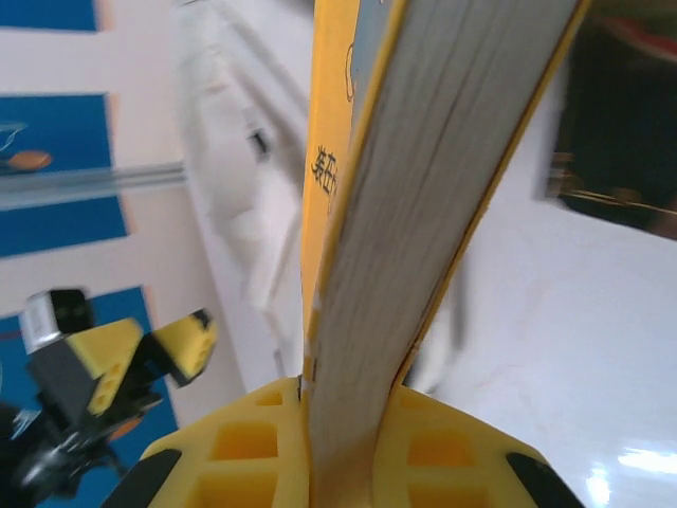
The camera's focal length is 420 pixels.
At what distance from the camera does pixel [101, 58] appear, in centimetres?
58.2 centimetres.
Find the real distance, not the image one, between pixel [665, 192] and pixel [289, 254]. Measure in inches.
9.9 inches.
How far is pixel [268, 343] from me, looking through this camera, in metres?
0.608 metres.
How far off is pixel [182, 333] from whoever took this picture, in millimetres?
391 millimetres.
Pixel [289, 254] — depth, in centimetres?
34.0 centimetres.
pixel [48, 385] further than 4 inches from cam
Yes.
